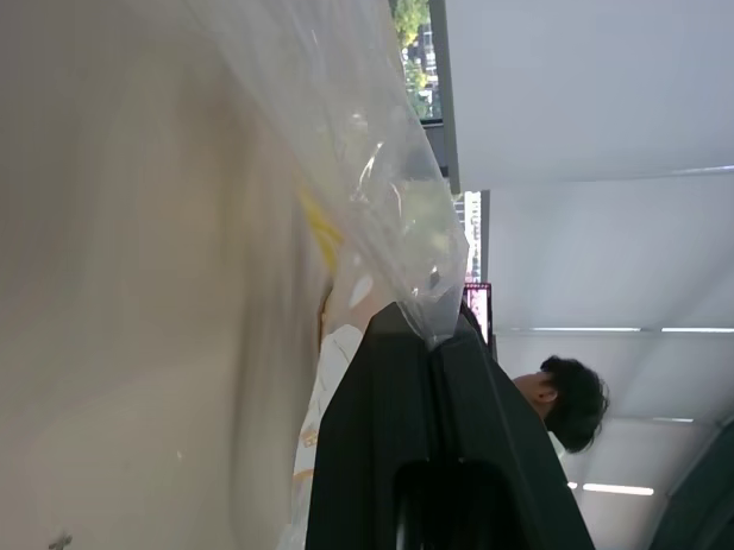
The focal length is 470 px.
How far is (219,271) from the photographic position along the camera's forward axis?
0.644 ft

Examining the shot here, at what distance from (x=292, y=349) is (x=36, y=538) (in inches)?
6.39

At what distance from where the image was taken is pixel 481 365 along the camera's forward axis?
6.9cm

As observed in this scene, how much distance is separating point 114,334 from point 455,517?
118 mm

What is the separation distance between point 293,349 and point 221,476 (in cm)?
8.9

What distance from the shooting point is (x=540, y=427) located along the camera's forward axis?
6.4 centimetres

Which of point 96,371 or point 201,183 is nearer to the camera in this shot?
point 96,371

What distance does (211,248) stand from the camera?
19.0 centimetres

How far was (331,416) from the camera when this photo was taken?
0.067 m

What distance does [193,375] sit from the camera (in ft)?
0.585

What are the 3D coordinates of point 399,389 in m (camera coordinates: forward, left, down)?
(0.067, -0.005, 0.016)

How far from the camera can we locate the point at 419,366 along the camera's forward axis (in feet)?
0.230

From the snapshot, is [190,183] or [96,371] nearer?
[96,371]

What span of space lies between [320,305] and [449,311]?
0.250m

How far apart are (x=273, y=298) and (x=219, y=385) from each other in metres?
0.062

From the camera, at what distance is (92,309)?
0.131m

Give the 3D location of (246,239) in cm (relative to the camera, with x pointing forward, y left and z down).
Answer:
(21.9, 5.6, -1.6)

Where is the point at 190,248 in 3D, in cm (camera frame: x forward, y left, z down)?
(17.7, 6.6, -0.9)

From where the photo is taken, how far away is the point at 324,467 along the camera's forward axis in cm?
6.2
